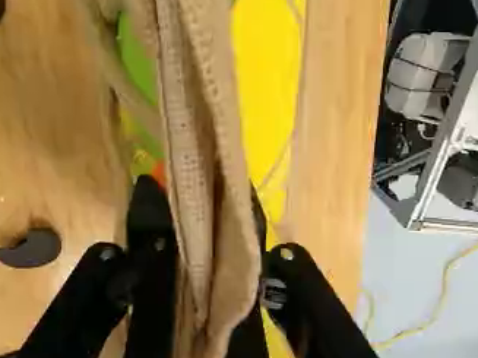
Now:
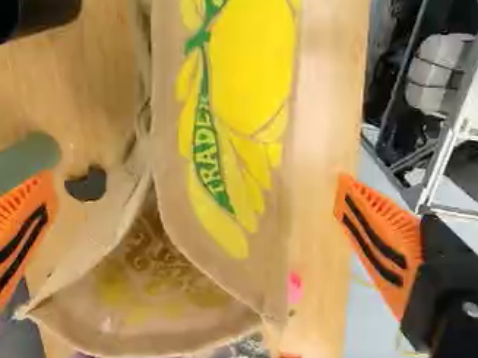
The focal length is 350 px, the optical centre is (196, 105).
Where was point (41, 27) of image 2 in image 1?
out of view
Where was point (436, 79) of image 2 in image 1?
[421, 82]
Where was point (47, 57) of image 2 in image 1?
out of view
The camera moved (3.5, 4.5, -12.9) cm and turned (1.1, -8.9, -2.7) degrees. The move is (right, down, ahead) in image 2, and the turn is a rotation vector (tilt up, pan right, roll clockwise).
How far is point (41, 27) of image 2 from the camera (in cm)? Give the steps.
In image 1: out of view, so can't triangulate
Depth ≈ 41.7 cm
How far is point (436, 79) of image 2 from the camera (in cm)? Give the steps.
In image 1: (421, 82)
Lens distortion: small
Corrected for the turn = (421, 82) rotated by (-1.1, 8.9, 2.7) degrees = (508, 100)
Shift in x = 508 - 436 = 72 px
Pixels from centre = 508 - 196 = 312 px
Depth = (focal length · move right - pixels from centre · move ahead) / shift = (350 · 3.5 - 312 · (-12.9)) / 72 = (1225 - (-4024.8)) / 72 = 5249.8 / 72 = 72.9 cm
